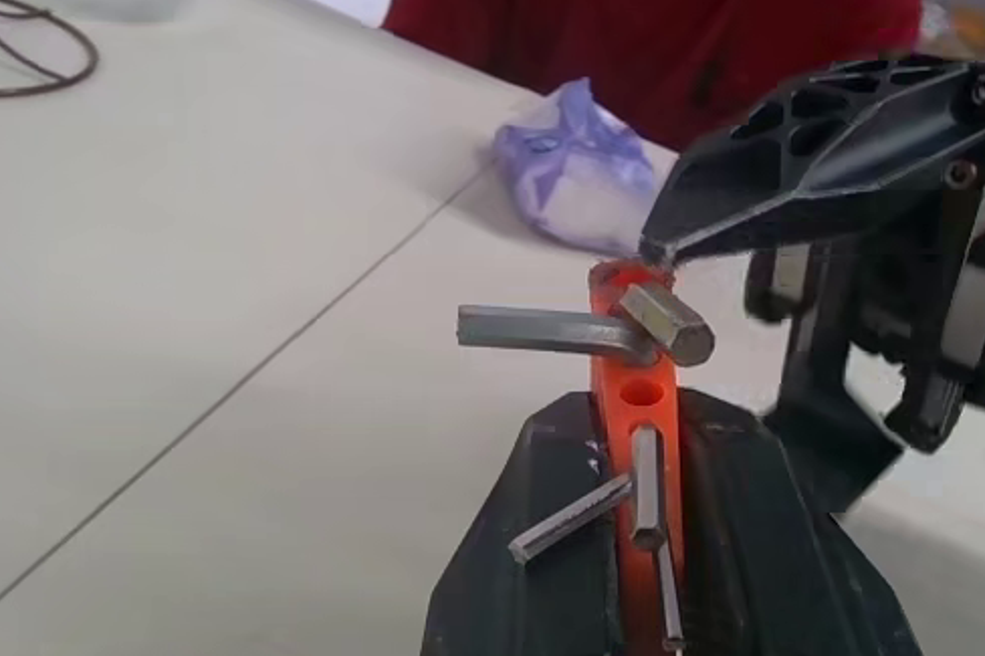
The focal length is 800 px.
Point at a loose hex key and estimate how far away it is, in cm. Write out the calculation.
Location: (566, 332)
Edges: (457, 322), (653, 342)
Size in pixels = √((653 - 457)² + (342 - 322)²) = 197 px
Actual size ≈ 2.1 cm
Distance = focal length · actual size / size in pixels = 800 · 2.1 / 197 = 8.5 cm
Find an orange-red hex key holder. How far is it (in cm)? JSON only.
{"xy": [634, 414], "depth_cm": 8.2}
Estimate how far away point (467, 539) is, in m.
0.07
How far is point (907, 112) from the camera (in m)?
0.12
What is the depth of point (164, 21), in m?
0.54
